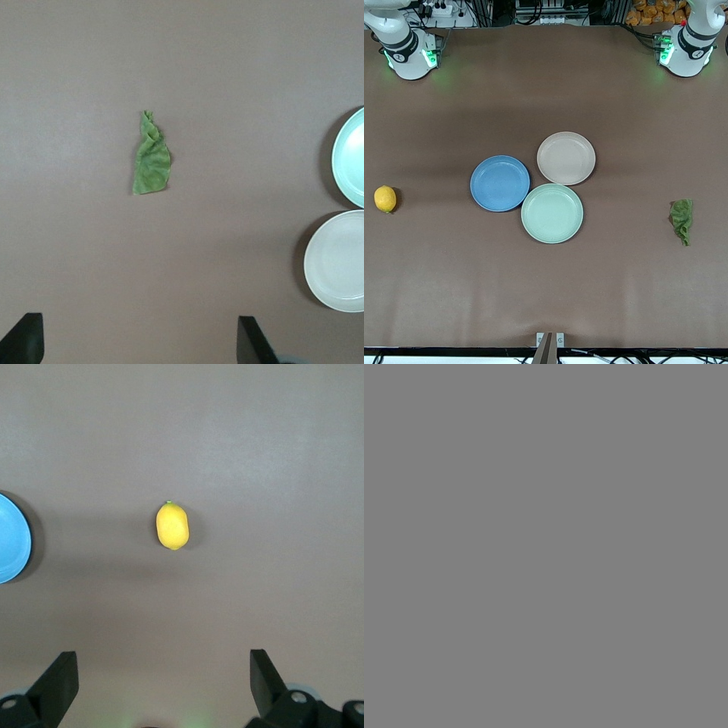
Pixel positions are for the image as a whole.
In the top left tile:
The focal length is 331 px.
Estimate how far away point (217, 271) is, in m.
0.64
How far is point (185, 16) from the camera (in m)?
0.57
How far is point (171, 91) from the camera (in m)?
0.59
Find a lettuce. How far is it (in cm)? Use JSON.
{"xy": [152, 164], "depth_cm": 60.3}
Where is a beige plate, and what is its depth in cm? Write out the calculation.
Pixel: (356, 260)
Edges: (357, 210), (357, 312)
Apparent size = 312 - 210 = 102 px
Physical size ~ 19.8 cm
Distance = focal length * physical size / apparent size = 331 * 19.8 / 102 = 64.3 cm
